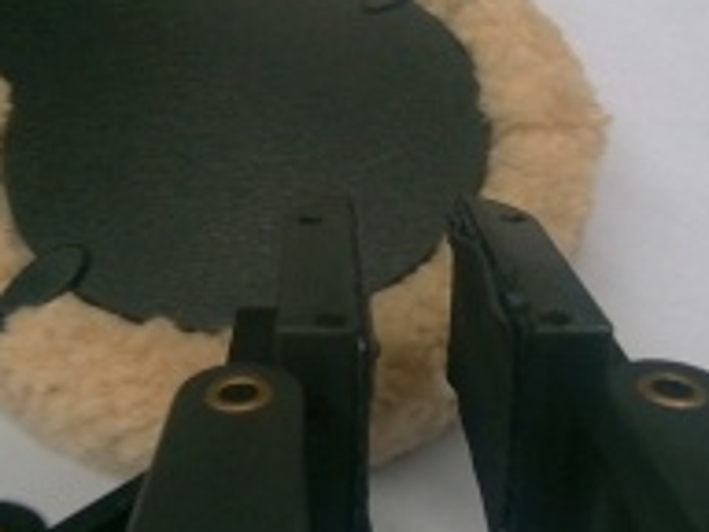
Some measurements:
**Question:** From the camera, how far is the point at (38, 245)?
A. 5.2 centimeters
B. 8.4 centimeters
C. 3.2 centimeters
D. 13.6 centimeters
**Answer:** D

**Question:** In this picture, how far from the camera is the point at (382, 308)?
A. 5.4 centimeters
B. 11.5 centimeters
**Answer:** B

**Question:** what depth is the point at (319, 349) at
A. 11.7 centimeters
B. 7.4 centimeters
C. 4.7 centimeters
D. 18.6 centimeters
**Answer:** B

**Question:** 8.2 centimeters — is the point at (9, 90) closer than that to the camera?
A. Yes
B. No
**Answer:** B

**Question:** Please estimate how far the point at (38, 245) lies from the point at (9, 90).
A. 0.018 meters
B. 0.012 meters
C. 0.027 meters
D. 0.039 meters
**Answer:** D

